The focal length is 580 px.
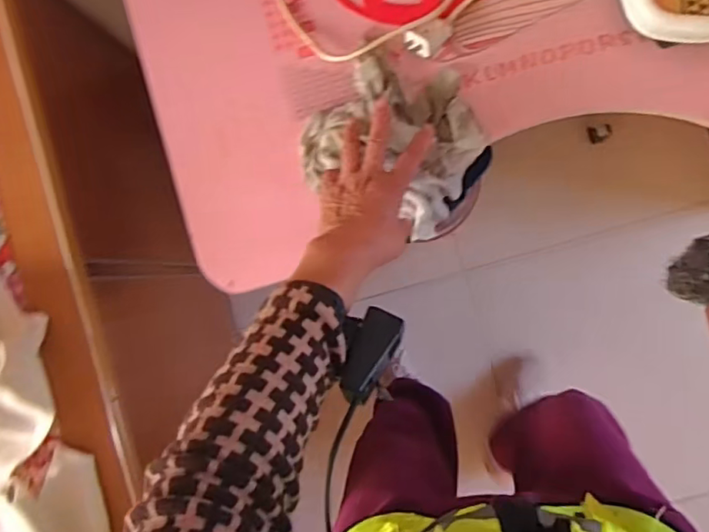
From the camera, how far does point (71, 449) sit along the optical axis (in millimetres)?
667

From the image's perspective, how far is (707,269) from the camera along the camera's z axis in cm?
48.0

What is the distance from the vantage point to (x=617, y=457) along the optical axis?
677 mm

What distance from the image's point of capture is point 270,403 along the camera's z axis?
359 millimetres

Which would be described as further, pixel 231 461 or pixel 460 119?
pixel 460 119

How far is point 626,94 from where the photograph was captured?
621mm

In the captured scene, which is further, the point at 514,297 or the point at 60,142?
the point at 514,297

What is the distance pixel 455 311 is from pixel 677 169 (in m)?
0.59

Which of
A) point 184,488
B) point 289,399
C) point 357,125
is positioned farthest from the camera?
point 357,125

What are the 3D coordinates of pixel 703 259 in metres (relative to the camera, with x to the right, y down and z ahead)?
(0.297, -0.006, 0.492)

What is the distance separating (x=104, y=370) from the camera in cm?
66.6

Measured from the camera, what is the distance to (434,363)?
1310 millimetres

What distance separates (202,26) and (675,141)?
1.11 m

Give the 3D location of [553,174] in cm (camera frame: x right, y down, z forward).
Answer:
(47.2, -21.8, 137.5)

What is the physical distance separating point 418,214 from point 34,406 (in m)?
0.46

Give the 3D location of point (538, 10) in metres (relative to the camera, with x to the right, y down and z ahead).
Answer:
(0.192, -0.266, 0.604)

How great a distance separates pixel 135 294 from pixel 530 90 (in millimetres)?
544

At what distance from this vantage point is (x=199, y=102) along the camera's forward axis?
63.7 cm

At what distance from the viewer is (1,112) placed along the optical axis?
0.68 meters

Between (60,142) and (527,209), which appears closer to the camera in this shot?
(60,142)

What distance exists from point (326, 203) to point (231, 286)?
170 mm

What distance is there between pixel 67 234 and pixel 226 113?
236 millimetres

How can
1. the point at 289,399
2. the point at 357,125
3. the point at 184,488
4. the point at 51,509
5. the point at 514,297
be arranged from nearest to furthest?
the point at 184,488 < the point at 289,399 < the point at 357,125 < the point at 51,509 < the point at 514,297
